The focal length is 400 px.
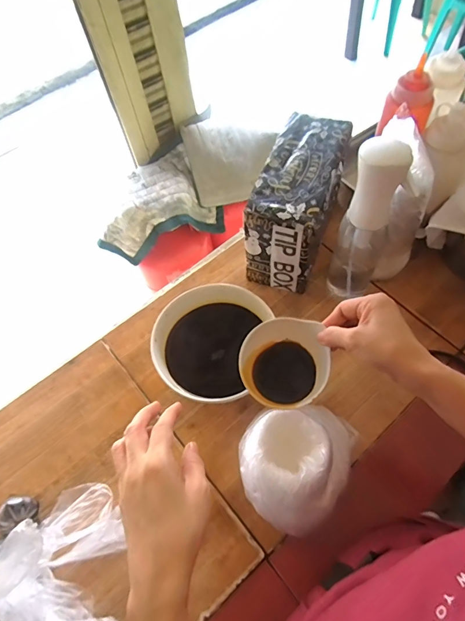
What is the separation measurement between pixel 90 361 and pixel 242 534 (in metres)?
0.34

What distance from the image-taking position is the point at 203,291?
0.58 meters

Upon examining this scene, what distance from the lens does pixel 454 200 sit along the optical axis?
0.57 meters

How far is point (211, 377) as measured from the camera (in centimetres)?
55.6

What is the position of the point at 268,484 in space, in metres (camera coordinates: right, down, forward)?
(0.040, 0.187, 0.428)

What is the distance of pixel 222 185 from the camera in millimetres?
1220

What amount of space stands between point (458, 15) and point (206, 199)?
177.5 centimetres

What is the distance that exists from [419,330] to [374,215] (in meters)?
0.24

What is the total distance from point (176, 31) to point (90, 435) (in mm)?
1050

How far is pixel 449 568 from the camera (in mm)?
240

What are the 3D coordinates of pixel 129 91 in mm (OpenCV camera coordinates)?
(-277, -590, 1070)

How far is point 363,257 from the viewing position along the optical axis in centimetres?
60.0

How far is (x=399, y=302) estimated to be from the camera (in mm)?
643

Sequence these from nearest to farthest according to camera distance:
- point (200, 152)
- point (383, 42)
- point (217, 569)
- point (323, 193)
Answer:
point (217, 569)
point (323, 193)
point (200, 152)
point (383, 42)

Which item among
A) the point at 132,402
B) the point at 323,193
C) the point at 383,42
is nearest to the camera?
the point at 323,193

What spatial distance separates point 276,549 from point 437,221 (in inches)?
20.06

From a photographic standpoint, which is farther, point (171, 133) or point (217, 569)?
point (171, 133)

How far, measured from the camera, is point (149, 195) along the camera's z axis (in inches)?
45.47

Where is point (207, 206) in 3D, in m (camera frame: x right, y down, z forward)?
(-0.076, -0.322, 1.227)

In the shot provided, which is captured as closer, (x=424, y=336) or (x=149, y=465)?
(x=149, y=465)

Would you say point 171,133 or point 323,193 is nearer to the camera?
point 323,193

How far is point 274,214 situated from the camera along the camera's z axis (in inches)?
20.84

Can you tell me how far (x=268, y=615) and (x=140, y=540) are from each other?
24.9 cm
